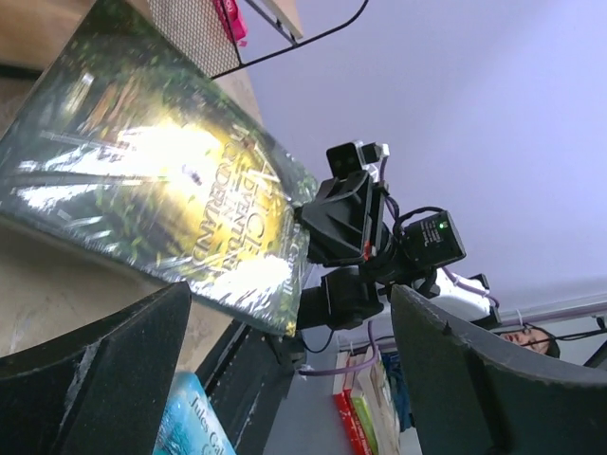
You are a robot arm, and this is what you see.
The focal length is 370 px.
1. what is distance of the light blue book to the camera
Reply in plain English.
10.9 in from the camera.
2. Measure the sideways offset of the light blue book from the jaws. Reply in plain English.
It comes to 3.2 in to the left.
